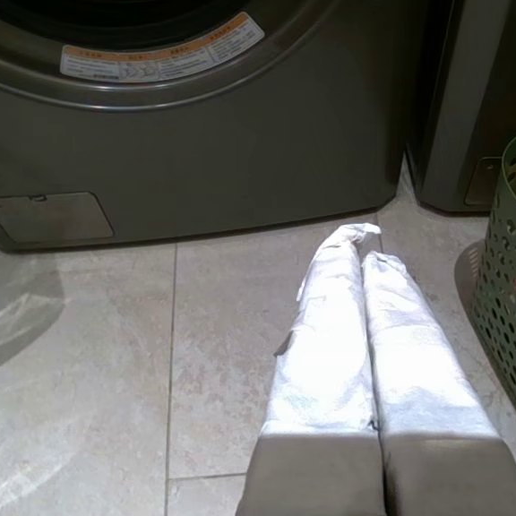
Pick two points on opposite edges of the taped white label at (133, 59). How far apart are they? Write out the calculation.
True size: about 24.3 cm
Edge pixels: (61, 73), (264, 35)
Apparent size = sqrt((264 - 61)^2 + (73 - 35)^2) = 207 px
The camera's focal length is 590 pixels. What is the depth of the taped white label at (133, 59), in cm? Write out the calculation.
Depth = focal length * true size / apparent size = 590 * 24.3 / 207 = 69.3 cm
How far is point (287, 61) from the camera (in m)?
0.694
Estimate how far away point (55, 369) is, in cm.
85.3
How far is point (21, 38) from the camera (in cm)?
65.3
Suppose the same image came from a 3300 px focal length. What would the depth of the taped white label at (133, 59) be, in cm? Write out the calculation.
Depth = focal length * true size / apparent size = 3300 * 24.3 / 207 = 387.4 cm
